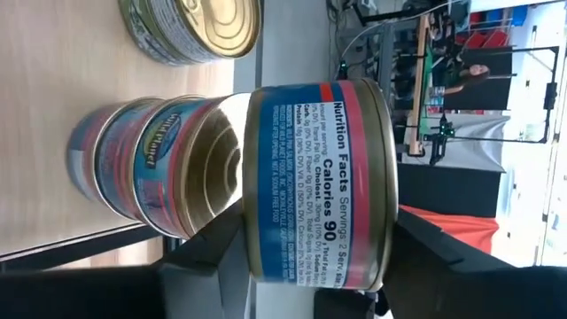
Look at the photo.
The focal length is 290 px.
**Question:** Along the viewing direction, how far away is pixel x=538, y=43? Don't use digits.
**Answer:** Four hundred twenty-four centimetres.

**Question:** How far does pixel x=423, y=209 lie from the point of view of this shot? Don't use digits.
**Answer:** Four hundred forty-four centimetres.

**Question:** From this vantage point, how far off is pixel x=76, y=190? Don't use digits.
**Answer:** Nineteen centimetres.

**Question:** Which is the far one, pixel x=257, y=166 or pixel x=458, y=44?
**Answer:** Pixel x=458, y=44.

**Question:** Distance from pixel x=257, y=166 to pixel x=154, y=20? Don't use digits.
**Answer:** Seventeen centimetres.

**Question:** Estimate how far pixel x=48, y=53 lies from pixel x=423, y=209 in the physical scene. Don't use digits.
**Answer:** Four hundred eighty-nine centimetres.

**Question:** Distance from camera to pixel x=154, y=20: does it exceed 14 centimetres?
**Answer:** Yes.

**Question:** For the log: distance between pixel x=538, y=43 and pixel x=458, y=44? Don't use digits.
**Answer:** Two hundred fifty-five centimetres.

